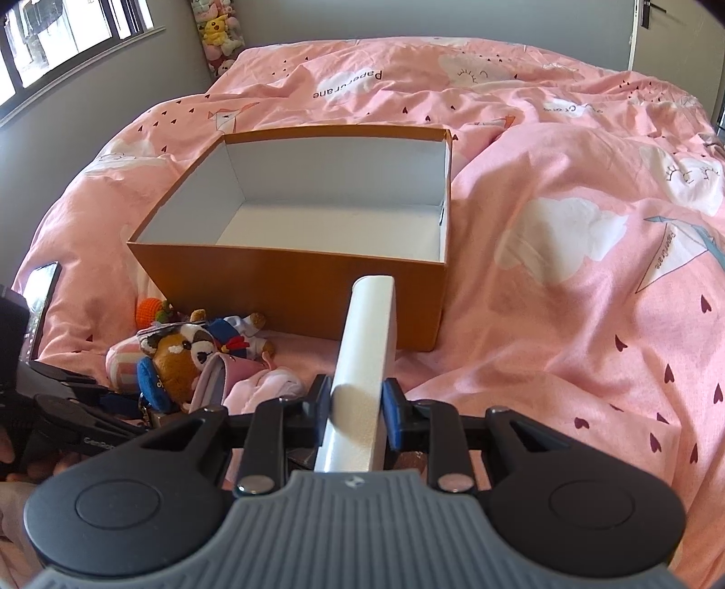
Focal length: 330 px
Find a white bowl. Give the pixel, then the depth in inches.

not in this picture

Is there a white rectangular case in this image? Answer yes or no.

yes

What's the depth to the surface at column 219, row 60? (in inches) Leave out the unit.

64

Assess if the surface at column 259, row 61 is at a larger distance from the camera than the surface at column 408, row 280. Answer yes or no.

yes

